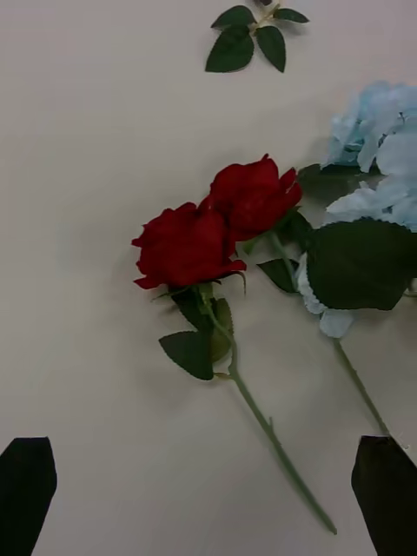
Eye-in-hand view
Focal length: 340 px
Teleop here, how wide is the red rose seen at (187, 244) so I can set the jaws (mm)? About 78 millimeters, judging by the image.
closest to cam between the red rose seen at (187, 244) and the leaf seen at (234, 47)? The red rose is nearer the lens.
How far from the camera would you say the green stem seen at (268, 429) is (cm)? About 30.0 centimeters from the camera.
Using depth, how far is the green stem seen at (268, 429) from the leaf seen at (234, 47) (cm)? roughly 40.0 centimeters
